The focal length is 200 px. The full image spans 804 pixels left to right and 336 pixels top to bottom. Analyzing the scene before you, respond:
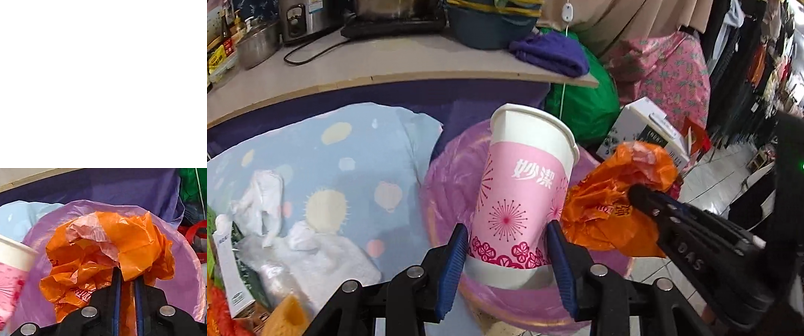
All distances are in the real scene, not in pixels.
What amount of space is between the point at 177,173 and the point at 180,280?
1.362 ft

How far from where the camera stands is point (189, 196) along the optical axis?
585mm

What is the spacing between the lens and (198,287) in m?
0.185

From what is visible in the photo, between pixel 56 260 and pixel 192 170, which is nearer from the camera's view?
pixel 56 260

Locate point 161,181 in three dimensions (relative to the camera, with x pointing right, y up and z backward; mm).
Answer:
(171, 209, -543)

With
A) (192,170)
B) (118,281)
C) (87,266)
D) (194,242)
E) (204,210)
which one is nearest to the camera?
(118,281)

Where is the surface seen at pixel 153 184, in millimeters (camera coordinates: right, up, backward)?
(149, 201, -552)

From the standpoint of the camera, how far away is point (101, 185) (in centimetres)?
55.0

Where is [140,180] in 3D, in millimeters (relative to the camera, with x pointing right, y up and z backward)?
(108, 208, -541)

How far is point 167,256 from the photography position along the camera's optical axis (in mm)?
109

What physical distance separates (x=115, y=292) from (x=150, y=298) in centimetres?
1.7

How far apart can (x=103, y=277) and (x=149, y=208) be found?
53.4 centimetres

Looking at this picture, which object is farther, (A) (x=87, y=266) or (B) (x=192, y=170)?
(B) (x=192, y=170)

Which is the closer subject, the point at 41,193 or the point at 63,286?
the point at 63,286

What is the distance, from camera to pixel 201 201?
0.581 metres

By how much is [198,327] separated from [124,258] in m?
0.049

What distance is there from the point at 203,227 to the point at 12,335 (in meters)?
0.705

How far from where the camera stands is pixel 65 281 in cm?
13.2

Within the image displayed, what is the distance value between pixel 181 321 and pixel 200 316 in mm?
118

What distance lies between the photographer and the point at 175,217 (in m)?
0.646

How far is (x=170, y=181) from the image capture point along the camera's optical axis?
1.781 feet

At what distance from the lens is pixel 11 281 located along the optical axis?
0.135m

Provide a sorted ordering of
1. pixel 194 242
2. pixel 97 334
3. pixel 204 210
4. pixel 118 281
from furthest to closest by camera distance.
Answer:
pixel 194 242, pixel 204 210, pixel 118 281, pixel 97 334
